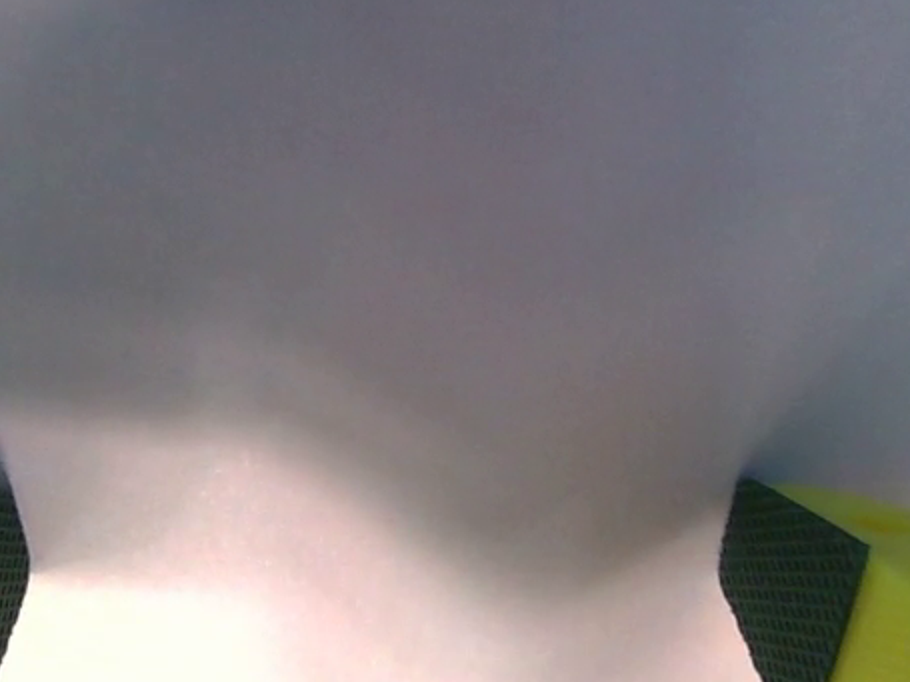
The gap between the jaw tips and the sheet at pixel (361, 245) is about 37 millimetres.
